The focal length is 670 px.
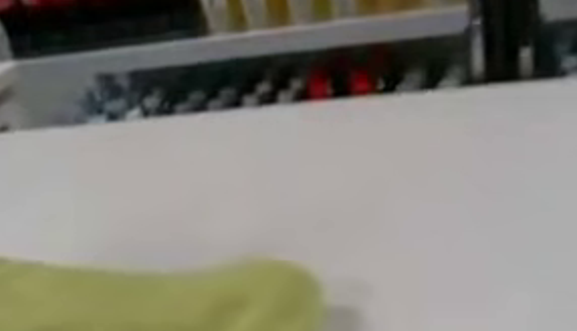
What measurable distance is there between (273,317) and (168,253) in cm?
11.7

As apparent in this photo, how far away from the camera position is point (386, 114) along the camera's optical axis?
1.789 feet

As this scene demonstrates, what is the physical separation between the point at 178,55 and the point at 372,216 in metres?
0.836

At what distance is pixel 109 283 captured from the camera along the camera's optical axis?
0.403 m

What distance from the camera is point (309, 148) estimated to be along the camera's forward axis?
0.522 m

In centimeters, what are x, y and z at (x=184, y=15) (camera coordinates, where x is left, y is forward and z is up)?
(17.6, 118.2, 25.1)

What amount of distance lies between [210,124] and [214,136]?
27mm

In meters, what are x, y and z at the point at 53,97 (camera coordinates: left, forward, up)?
(0.527, 1.539, 0.147)

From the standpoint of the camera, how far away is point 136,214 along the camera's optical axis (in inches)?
19.16

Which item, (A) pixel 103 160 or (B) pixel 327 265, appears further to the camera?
(A) pixel 103 160

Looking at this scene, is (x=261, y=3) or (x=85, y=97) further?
(x=85, y=97)

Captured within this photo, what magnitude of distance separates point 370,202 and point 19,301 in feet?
0.748

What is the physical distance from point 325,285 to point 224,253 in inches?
3.15

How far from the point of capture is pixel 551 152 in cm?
43.9

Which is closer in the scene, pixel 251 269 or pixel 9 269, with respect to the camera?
pixel 251 269

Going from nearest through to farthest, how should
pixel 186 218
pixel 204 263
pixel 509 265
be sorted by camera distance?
1. pixel 509 265
2. pixel 204 263
3. pixel 186 218

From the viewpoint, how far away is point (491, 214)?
391mm

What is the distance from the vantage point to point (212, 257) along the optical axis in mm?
414

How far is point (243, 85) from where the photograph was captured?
1.374 meters

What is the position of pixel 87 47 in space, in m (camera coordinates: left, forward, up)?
(0.365, 1.259, 0.210)

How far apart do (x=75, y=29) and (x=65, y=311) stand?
961 millimetres

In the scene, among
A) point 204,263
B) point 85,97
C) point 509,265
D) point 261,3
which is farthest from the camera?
point 85,97

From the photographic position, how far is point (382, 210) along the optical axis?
421mm
